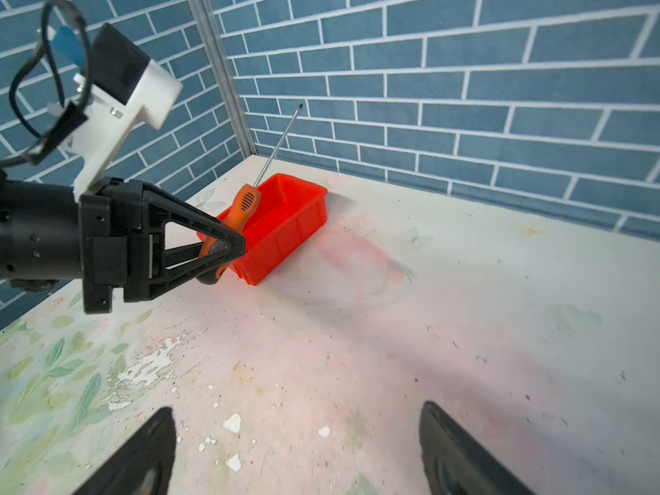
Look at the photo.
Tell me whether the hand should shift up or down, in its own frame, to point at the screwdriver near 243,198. up
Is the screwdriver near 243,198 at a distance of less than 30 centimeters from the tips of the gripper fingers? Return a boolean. true
